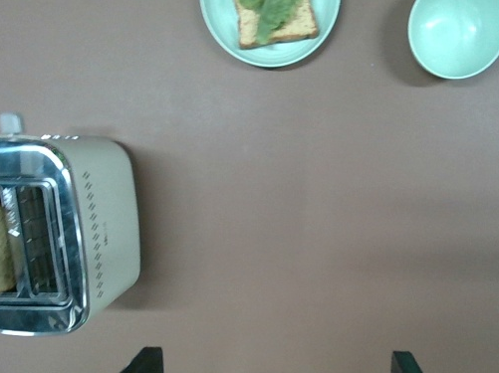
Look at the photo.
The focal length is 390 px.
L/R offset from the jaws to the toaster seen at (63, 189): left 272 mm
the toaster along-axis offset from the fingertips: 296 mm
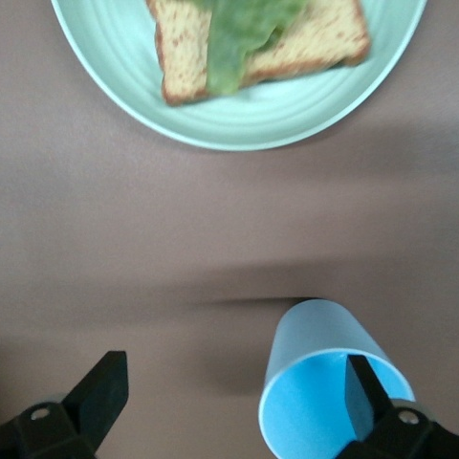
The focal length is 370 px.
L/R offset from the jaws to the cup seen at (305, 421): right 37 mm
the cup seen at (305, 421) along-axis offset from the fingertips: 46 mm
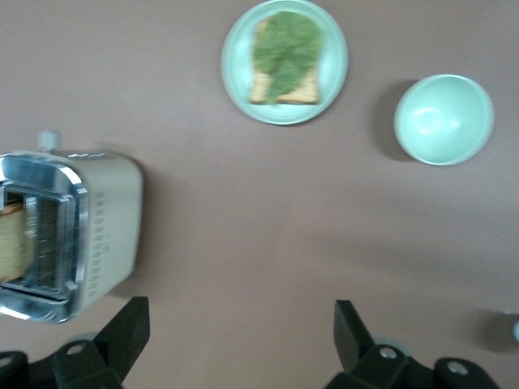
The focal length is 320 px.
L/R offset from the jaws to the toaster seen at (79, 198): left 240 mm
the toaster along-axis offset from the fingertips: 268 mm
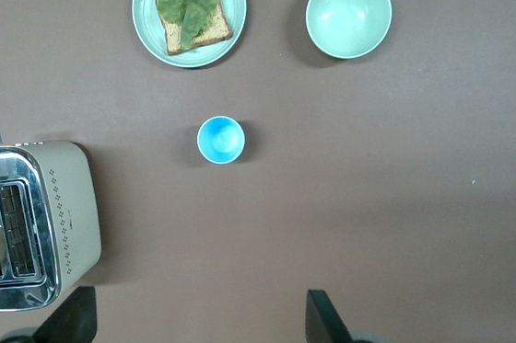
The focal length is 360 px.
L/R offset from the jaws to the toaster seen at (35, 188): left 263 mm
the toaster along-axis offset from the fingertips: 350 mm
